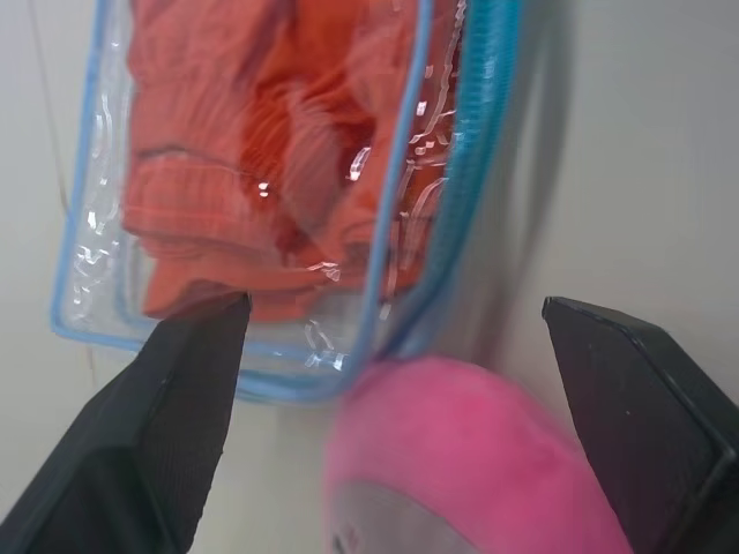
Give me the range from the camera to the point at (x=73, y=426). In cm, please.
6.1 centimetres
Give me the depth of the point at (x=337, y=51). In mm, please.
130 millimetres
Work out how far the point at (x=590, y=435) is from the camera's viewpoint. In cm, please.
8.2 centimetres
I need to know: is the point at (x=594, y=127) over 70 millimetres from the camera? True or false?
True
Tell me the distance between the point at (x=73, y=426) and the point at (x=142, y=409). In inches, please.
0.4 inches
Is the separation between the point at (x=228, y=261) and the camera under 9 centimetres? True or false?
False
